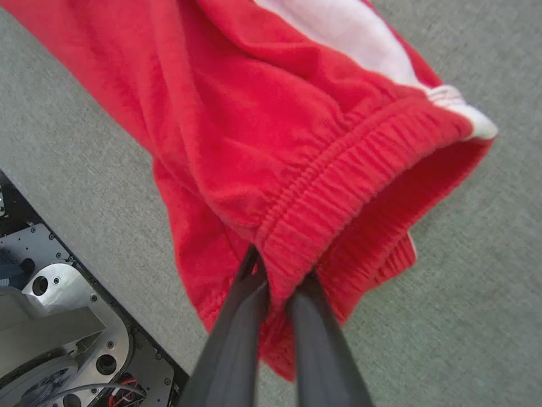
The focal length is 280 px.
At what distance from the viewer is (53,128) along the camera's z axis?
0.164 m

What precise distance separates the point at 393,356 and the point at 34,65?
0.252 m

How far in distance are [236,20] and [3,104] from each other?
0.169m

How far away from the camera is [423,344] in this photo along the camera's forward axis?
0.387ft

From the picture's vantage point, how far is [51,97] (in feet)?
0.531

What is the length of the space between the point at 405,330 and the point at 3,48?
0.922ft

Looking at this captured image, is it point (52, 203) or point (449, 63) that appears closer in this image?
point (449, 63)

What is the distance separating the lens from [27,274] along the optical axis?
1.325 feet

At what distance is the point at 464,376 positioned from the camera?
4.50 inches

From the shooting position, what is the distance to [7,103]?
0.174 metres

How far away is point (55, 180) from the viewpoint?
0.170 meters

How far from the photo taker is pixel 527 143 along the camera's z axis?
11.2cm

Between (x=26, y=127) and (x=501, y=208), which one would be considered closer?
(x=501, y=208)

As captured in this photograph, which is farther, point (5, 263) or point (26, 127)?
point (5, 263)

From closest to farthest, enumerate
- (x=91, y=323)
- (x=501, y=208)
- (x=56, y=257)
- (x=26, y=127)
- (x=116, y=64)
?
1. (x=501, y=208)
2. (x=116, y=64)
3. (x=26, y=127)
4. (x=91, y=323)
5. (x=56, y=257)

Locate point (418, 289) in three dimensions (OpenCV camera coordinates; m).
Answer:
(0.064, 0.037, 0.118)

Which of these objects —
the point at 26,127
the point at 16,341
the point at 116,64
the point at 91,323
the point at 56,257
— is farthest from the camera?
the point at 56,257

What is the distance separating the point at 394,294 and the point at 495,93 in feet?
0.320

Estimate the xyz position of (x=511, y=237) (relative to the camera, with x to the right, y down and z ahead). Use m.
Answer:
(0.101, 0.014, 0.112)

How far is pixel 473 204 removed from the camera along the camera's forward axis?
11.5cm

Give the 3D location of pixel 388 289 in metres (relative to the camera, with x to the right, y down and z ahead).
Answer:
(0.052, 0.038, 0.121)

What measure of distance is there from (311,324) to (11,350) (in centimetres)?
34.6

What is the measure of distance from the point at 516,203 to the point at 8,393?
1.346 feet
